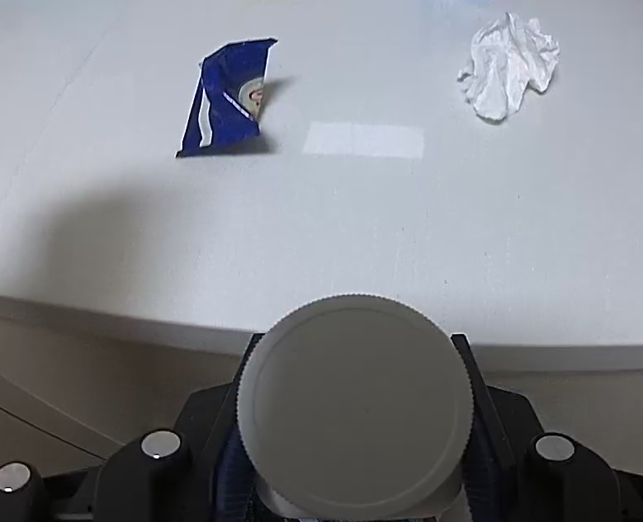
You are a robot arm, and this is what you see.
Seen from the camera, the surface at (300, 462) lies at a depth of 2.8 inches.
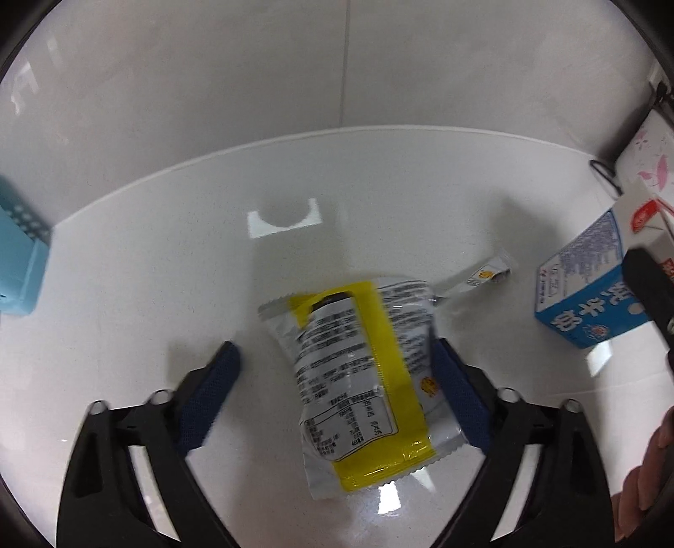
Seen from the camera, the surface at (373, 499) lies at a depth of 3.5 inches.
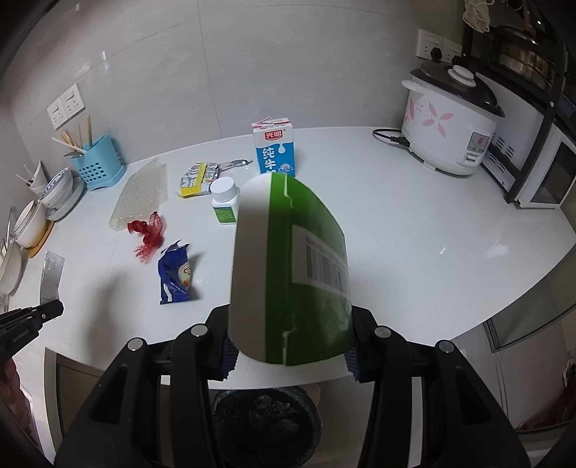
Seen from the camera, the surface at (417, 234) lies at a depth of 12.5 inches.
